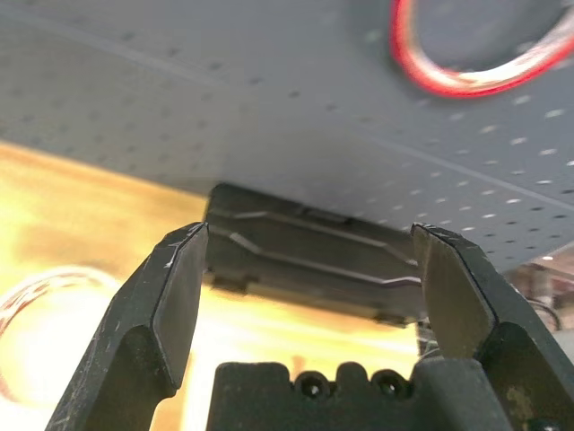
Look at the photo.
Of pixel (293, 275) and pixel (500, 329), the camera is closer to pixel (500, 329).
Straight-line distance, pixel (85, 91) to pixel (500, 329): 252 mm.
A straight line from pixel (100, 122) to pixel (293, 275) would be 176 mm long.
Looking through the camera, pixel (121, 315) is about 75 mm away.
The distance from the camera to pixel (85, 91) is 227 mm.
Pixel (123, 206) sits 288 mm from the camera.
